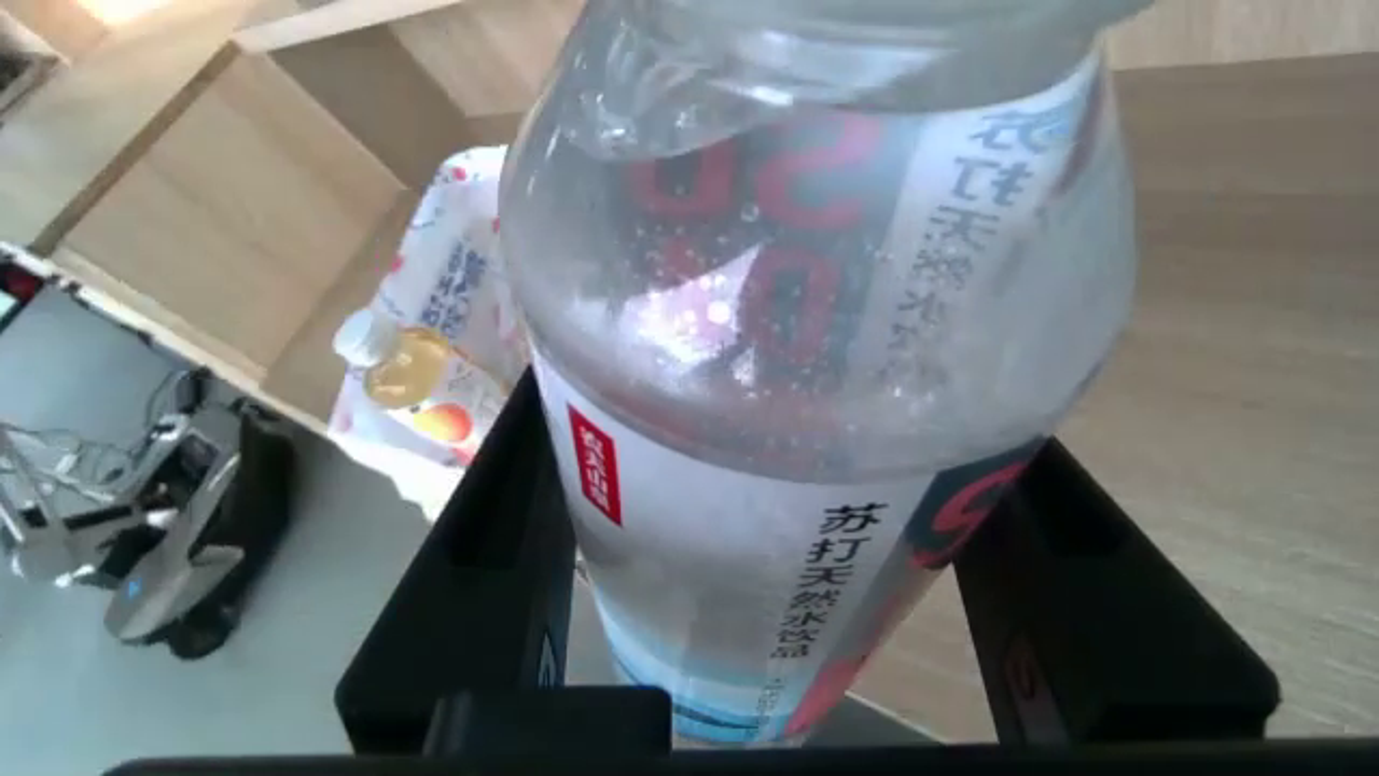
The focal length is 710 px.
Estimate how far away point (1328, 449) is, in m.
0.364
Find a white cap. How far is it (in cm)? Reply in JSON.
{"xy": [371, 333], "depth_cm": 47.6}
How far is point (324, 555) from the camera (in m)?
1.719
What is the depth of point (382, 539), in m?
1.682
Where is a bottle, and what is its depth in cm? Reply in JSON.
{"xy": [423, 380], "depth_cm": 50.0}
